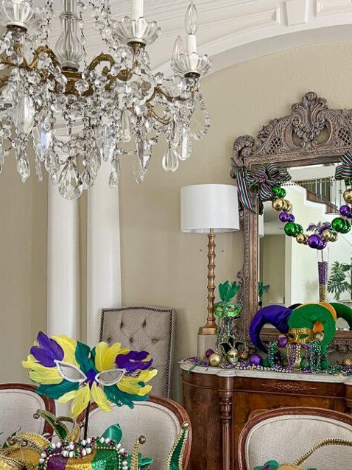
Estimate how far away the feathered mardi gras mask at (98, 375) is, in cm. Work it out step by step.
Endpoints: (23, 367), (151, 386)
Real size ~ 32.1 cm
Apparent size = sqrt((151 - 23)**2 + (386 - 367)**2) = 129 px
Focal length ~ 590 px
Depth = focal length * real size / apparent size = 590 * 32.1 / 129 = 146.8 cm
